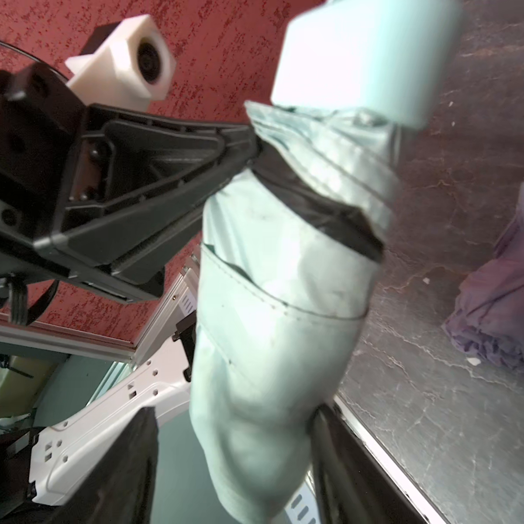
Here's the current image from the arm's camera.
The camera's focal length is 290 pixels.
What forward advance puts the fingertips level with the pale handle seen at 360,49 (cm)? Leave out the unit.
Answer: 1.6
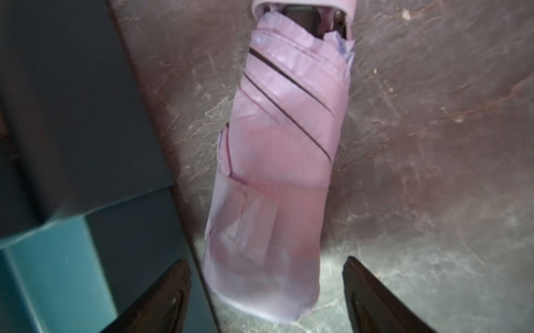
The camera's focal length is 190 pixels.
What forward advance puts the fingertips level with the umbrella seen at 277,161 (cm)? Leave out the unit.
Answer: 2.1
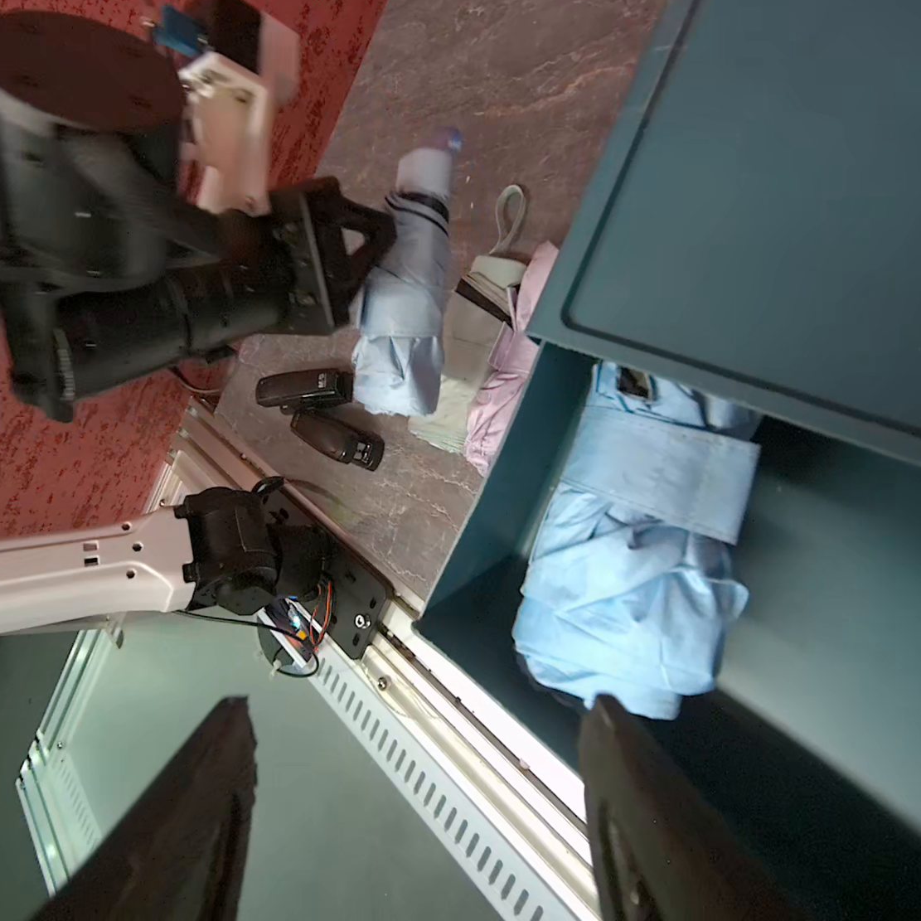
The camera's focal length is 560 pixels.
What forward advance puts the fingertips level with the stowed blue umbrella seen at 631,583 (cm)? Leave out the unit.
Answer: 8.3
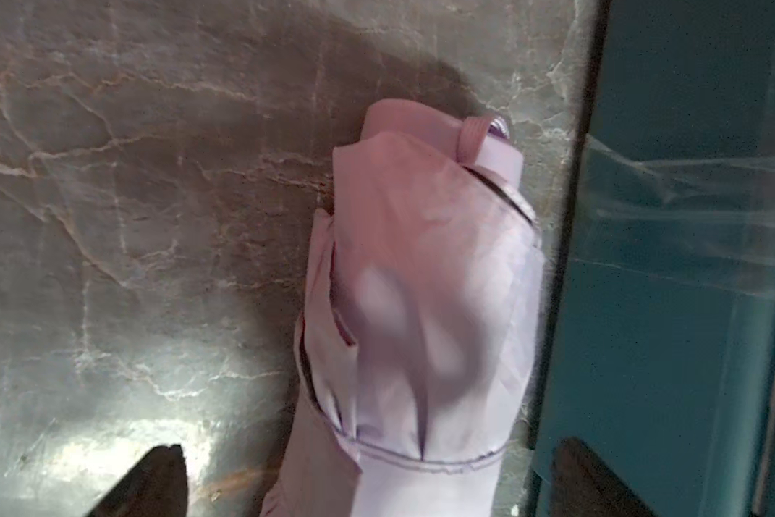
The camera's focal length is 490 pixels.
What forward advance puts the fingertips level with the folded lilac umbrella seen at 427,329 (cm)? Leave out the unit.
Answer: 1.9
